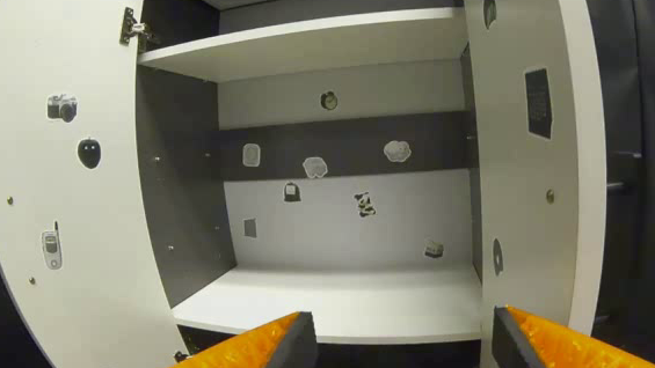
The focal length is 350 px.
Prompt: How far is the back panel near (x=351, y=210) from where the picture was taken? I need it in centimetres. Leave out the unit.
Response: 65.6

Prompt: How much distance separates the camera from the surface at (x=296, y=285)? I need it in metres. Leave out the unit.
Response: 0.597

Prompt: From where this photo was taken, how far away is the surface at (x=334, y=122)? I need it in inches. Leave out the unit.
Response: 24.9

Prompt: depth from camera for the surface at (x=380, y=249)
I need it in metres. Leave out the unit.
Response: 0.659

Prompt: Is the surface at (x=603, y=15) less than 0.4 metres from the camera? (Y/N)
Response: N

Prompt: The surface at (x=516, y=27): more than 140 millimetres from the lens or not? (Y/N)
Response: Y

